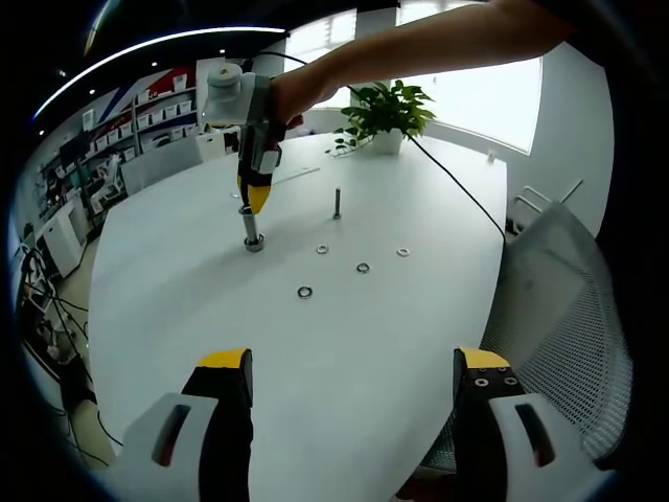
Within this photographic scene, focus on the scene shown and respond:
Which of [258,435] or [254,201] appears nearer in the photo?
[258,435]

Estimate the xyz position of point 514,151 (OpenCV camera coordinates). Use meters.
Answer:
(1.776, -1.114, 1.661)

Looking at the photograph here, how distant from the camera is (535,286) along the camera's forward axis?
246mm

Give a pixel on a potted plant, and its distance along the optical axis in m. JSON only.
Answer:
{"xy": [387, 110], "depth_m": 0.764}

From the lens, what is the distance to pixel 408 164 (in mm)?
796

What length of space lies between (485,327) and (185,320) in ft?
1.266

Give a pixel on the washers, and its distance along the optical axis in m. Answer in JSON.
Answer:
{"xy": [305, 292], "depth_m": 0.273}

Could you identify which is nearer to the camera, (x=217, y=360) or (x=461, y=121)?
(x=217, y=360)

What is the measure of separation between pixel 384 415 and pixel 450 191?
2.021ft

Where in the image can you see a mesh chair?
(564, 302)

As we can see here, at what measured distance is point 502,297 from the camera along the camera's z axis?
11.07 inches

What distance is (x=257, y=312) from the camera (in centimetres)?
24.1

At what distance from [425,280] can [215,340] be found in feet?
0.927

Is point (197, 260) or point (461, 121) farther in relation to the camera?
point (461, 121)

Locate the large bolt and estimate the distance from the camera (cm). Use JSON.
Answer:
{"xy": [252, 231], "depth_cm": 31.4}

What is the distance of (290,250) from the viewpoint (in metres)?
0.337

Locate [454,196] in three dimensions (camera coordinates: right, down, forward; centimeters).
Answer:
(30.7, -17.2, 57.2)

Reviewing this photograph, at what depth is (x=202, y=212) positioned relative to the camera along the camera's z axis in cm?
43.3

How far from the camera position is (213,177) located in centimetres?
64.5

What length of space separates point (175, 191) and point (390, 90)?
36.71 inches

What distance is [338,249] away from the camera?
344mm
